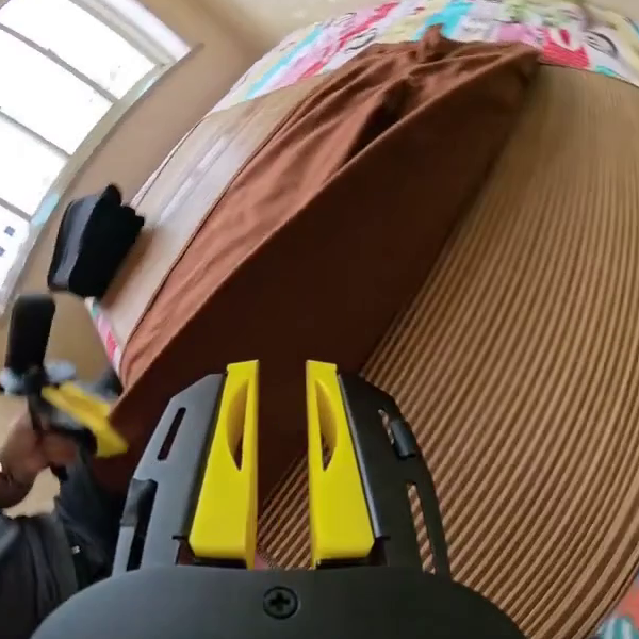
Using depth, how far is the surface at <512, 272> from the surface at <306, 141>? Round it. 42cm
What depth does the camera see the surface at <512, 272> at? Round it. 23cm
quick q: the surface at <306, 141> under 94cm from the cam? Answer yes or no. Yes
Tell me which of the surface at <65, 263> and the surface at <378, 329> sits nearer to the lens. The surface at <378, 329>
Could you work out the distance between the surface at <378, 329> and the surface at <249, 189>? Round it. 40cm
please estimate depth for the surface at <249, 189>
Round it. 53cm
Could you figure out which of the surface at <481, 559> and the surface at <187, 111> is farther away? The surface at <187, 111>
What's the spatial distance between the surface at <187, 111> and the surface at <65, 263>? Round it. 124cm
